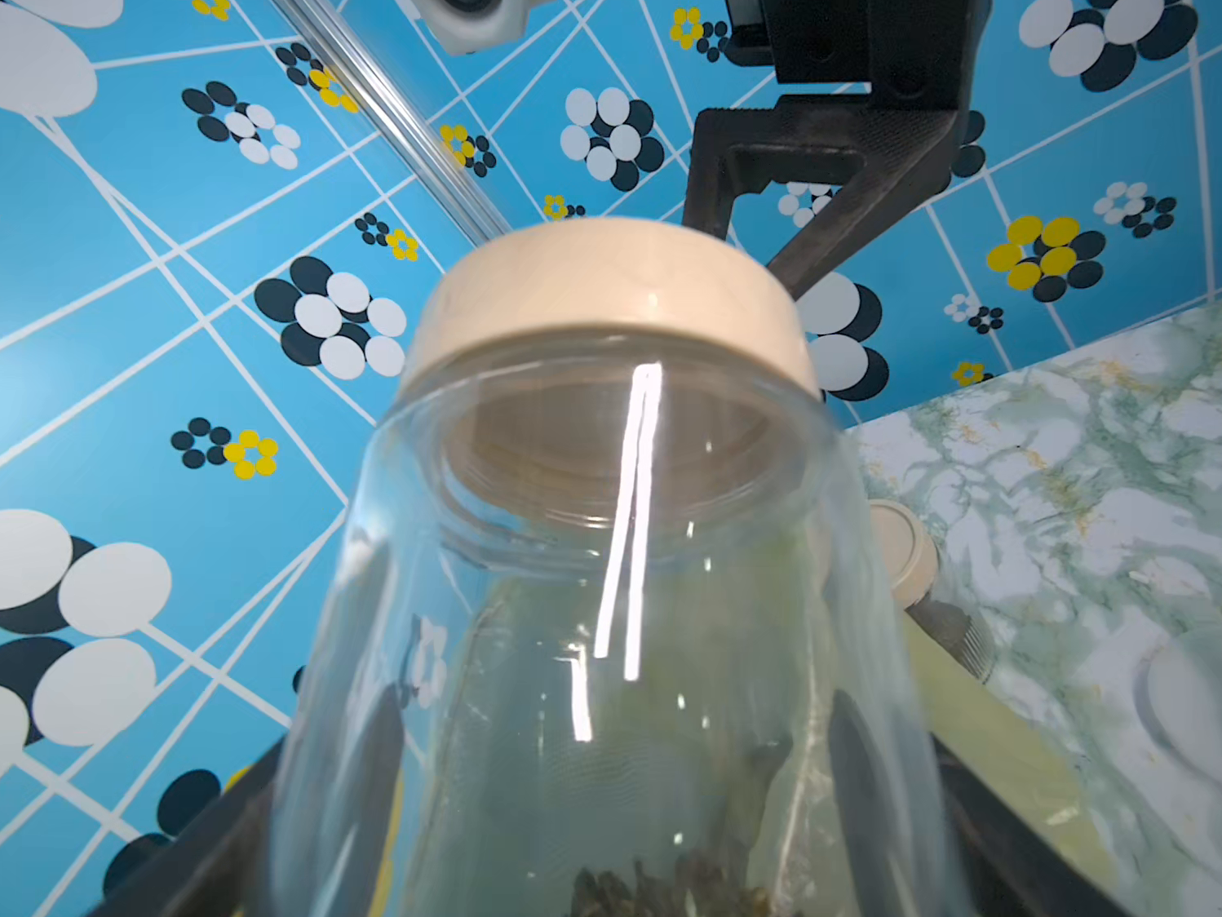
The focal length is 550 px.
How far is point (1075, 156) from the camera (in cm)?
48.4
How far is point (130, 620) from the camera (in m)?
0.35
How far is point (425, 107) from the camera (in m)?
0.65
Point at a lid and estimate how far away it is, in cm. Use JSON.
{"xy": [644, 275], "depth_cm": 7.3}
